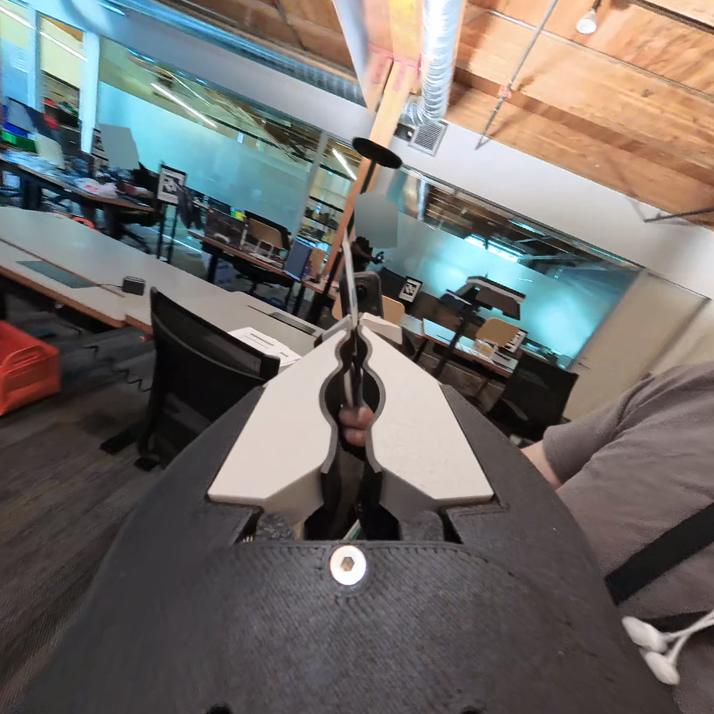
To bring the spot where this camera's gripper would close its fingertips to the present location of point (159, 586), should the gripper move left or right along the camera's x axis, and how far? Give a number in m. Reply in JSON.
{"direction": "left", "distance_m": 0.032}

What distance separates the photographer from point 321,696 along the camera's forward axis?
3.8 cm

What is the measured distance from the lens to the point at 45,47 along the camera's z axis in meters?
4.52

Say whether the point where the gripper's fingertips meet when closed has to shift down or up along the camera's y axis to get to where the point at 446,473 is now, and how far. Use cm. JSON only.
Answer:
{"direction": "down", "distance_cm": 4.1}

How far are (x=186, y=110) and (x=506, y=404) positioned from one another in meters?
6.01

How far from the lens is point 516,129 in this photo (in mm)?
3803

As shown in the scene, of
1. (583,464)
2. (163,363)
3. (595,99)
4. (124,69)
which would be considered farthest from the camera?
(124,69)

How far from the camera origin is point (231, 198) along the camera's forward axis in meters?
4.93

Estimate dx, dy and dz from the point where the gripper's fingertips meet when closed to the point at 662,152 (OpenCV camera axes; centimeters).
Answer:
(353.2, -235.2, 331.0)

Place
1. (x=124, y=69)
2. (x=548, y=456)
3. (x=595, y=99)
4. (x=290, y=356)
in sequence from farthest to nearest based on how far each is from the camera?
(x=124, y=69) → (x=595, y=99) → (x=290, y=356) → (x=548, y=456)

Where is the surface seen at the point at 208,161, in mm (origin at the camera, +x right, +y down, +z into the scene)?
(-2370, -3112, 4779)

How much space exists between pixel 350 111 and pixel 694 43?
3418 millimetres

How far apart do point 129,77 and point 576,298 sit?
7.50 meters

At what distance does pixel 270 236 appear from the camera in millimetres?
2858

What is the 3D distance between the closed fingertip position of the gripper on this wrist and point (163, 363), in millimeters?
1013

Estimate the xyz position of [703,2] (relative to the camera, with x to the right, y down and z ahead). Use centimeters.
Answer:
(215.2, -220.3, 186.3)

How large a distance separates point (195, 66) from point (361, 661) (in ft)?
20.17

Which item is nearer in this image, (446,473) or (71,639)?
(71,639)

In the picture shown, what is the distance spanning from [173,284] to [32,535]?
3.716 feet

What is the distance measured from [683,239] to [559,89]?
2835mm

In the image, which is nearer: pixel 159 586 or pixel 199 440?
pixel 159 586

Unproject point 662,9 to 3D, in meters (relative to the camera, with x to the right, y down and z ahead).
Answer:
(2.047, -2.334, 2.010)

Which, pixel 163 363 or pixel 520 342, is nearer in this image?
pixel 163 363

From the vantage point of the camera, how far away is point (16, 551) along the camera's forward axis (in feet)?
3.29

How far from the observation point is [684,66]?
237.6cm

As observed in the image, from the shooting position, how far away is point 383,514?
470 millimetres

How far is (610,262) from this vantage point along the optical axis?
424.6 cm
